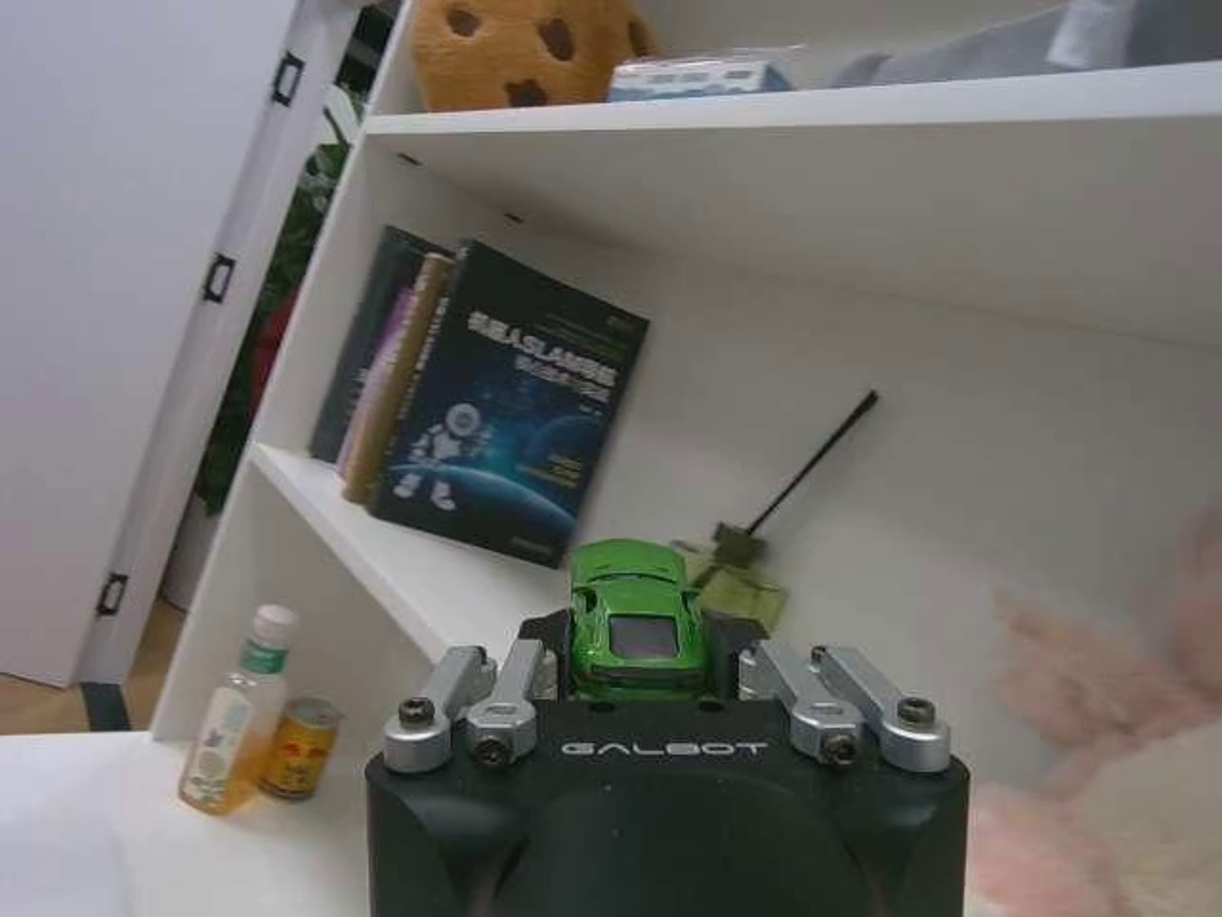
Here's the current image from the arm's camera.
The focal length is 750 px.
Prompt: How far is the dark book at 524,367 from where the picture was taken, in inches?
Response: 8.5 inches

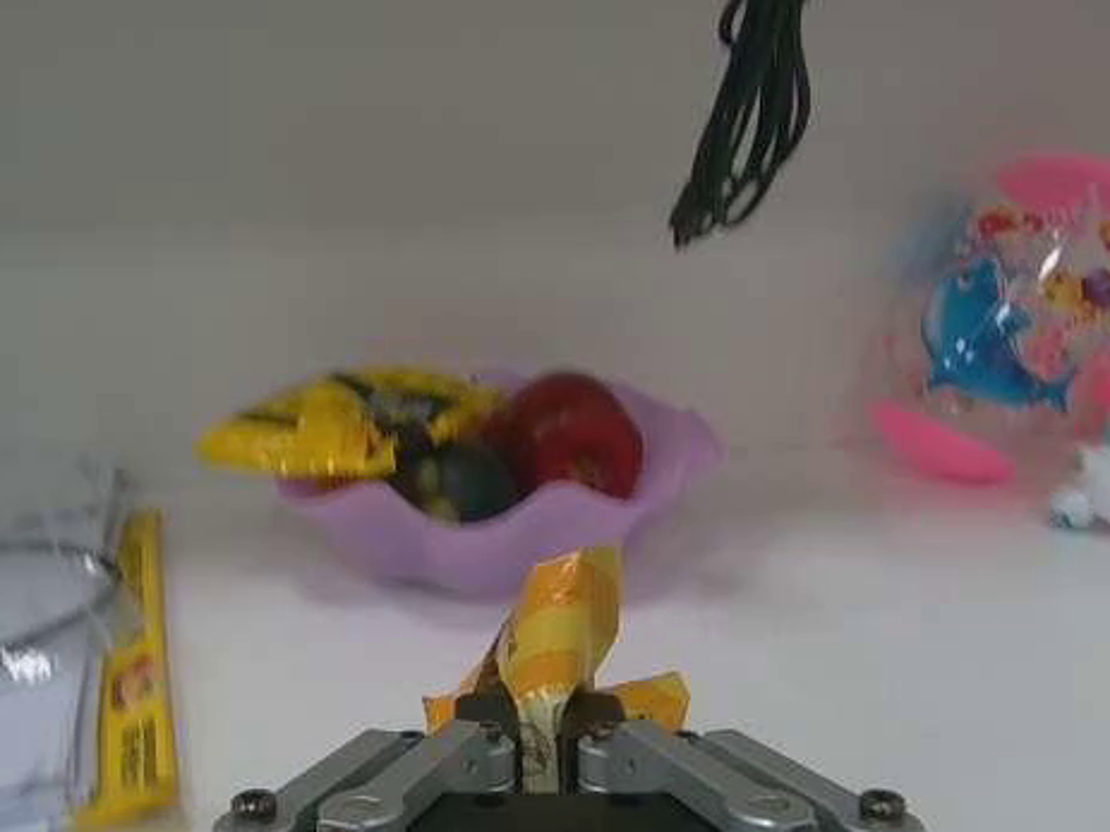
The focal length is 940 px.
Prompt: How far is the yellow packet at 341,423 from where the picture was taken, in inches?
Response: 15.2 inches

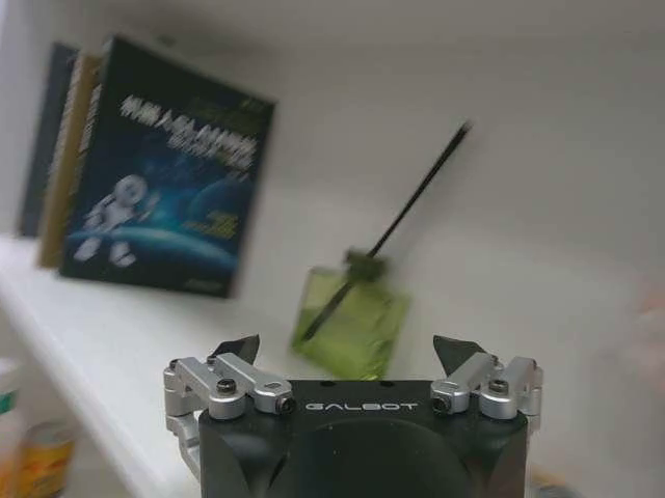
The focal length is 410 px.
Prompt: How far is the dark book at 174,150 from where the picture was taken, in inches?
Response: 18.0 inches

